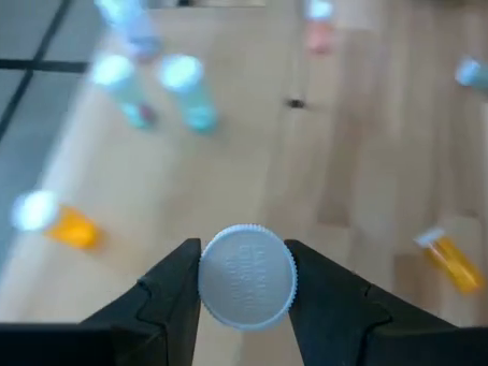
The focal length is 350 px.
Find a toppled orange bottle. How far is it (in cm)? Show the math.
Location: (436, 245)
Opposite edges: (425, 232), (477, 290)
Span in pixels = √((477 − 425)² + (290 − 232)²) = 78 px
Physical span ≈ 6.9 cm
Distance = focal length × physical span ÷ span in pixels = 350 × 6.9 ÷ 78 = 31.0 cm
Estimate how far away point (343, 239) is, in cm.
36.7
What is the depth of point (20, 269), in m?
0.270
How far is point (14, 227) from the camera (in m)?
1.411
